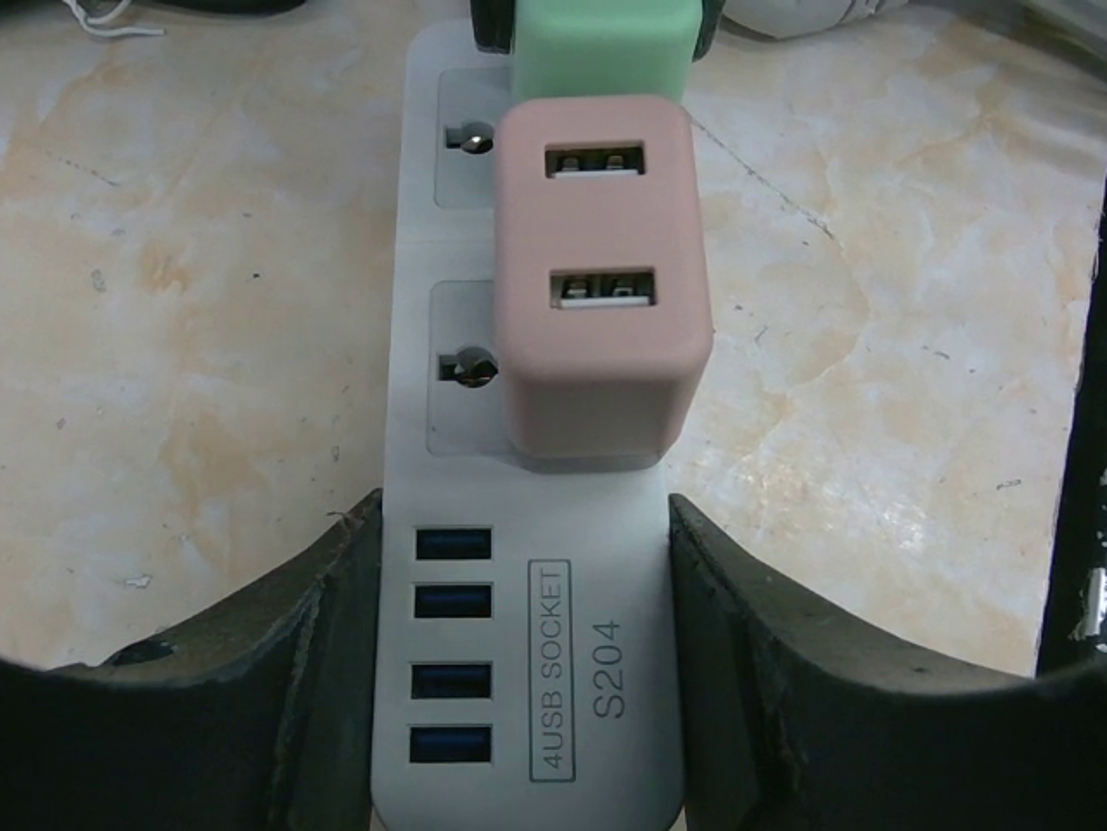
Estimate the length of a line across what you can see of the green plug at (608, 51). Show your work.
Physical size ≈ 2.5 cm
Opposite edges: (512, 51), (694, 51)
Size in the image = 694 - 512 = 182 px
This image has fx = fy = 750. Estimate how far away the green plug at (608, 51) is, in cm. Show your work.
Distance from the camera = focal length × physical size / size in the image = 750 × 2.5 / 182 = 10.3 cm
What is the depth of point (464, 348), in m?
0.134
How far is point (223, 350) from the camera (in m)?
0.168
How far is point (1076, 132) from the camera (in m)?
0.191
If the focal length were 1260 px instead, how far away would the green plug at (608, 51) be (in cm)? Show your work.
Distance from the camera = focal length × physical size / size in the image = 1260 × 2.5 / 182 = 17.3 cm
